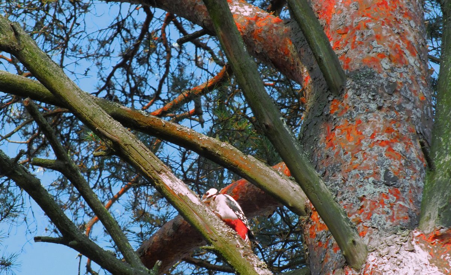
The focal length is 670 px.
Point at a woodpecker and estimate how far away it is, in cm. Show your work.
Location: (229, 213)
Opposite edges: (208, 190), (255, 240)
Size in pixels = √((255 − 208)² + (240 − 190)²) = 69 px
True size ≈ 21.0 cm
Depth = focal length × true size ÷ size in pixels = 670 × 21.0 ÷ 69 = 203.9 cm
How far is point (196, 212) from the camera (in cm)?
118.8
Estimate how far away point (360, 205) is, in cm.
119.8
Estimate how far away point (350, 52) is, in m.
1.371
